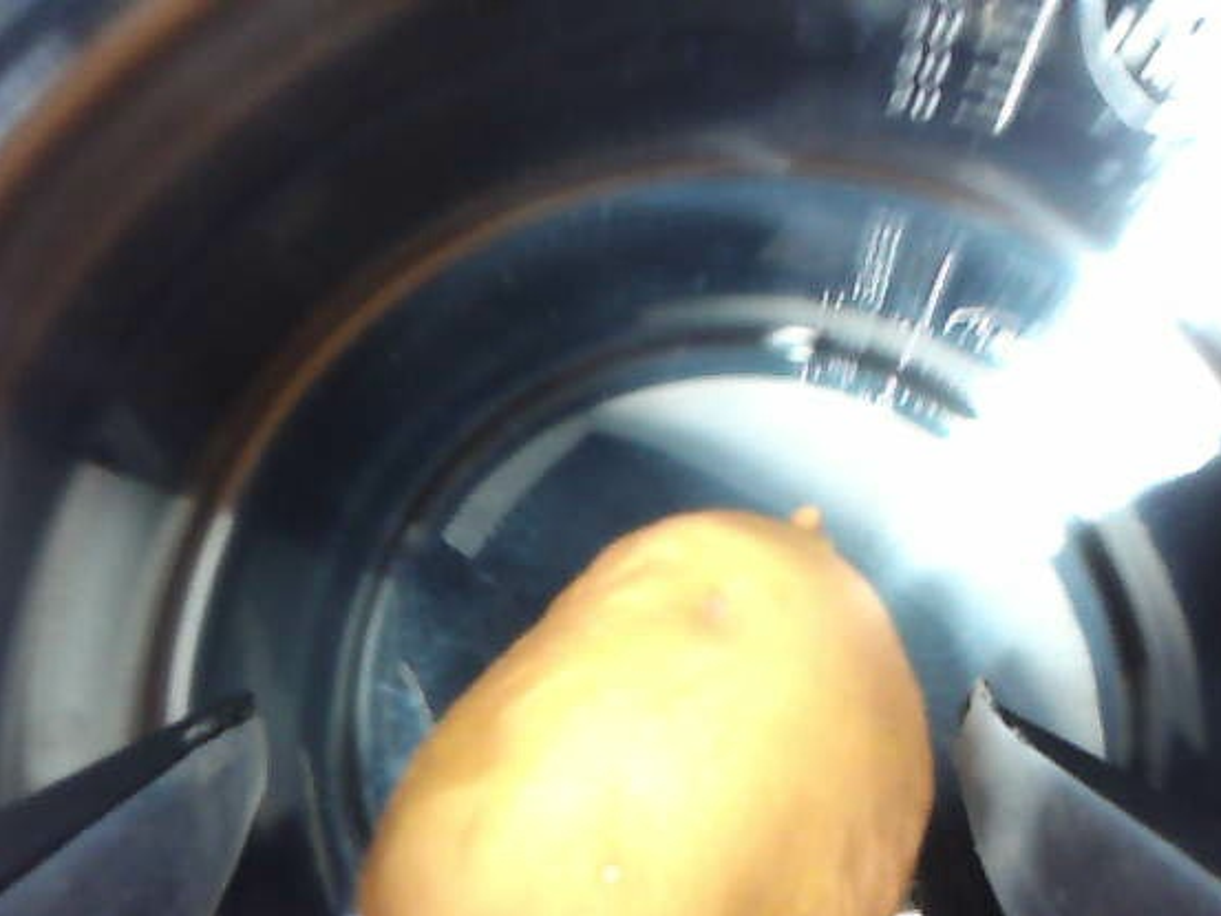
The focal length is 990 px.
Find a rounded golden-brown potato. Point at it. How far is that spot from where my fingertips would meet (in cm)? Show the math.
Where the fingertips would meet: at (613, 718), depth: about 13.4 cm
Rounded golden-brown potato: at (676, 793), depth: about 9.8 cm
Ahead = object depth - fingertip depth = 9.8 - 13.4 = -3.6 cm
Right of the fingertips: about 0.6 cm
Down from the fingertips: about 0.0 cm
Distance = sqrt(ahead^2 + right^2 + down^2) = sqrt((-3.6)^2 + 0.6^2 + 0.0^2) = 3.6 cm
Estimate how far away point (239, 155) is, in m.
0.134
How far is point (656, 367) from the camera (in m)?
0.191
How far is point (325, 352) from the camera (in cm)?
16.4
